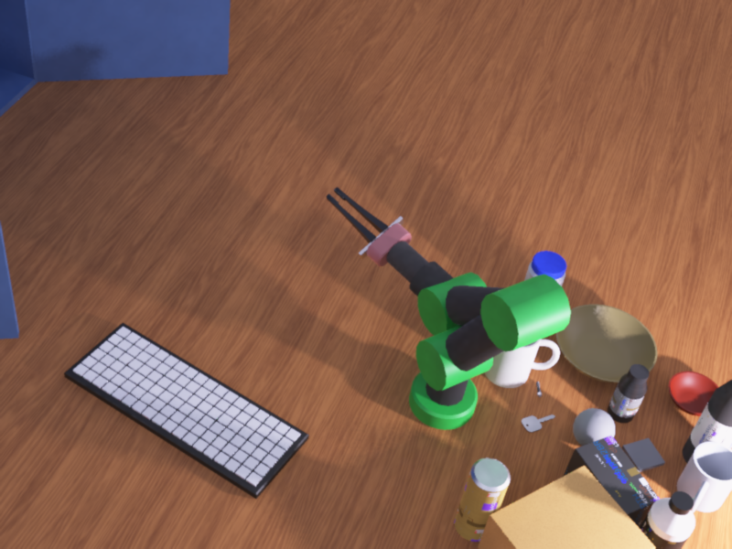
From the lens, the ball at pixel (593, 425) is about 1.60 meters away.
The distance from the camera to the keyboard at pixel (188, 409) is 1.58 meters.
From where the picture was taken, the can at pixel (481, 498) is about 1.42 meters away.
